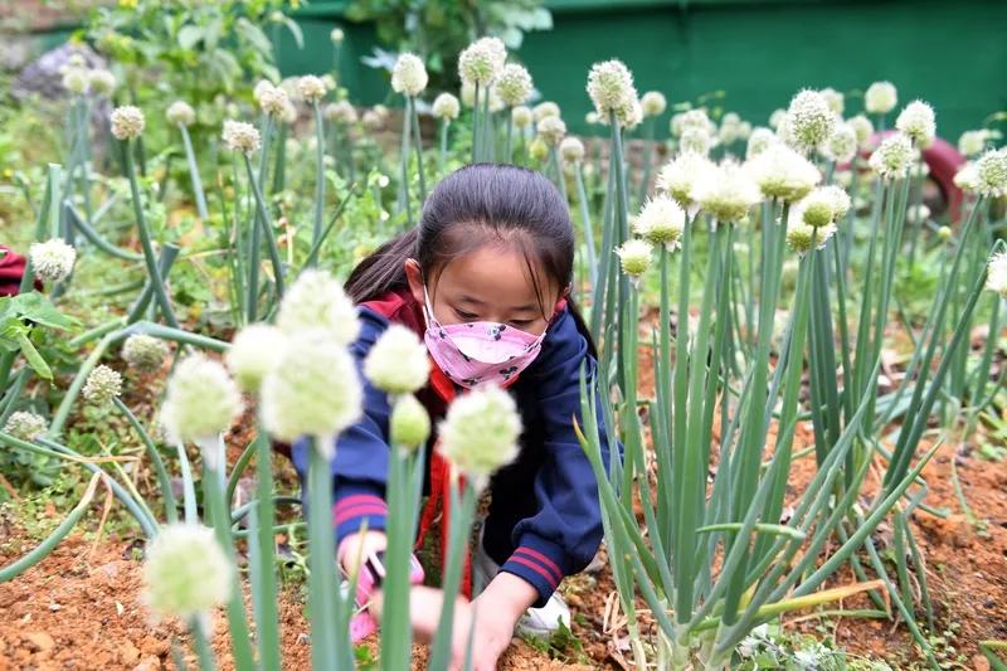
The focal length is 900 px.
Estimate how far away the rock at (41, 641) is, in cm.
107.0
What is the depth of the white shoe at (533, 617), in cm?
140.8
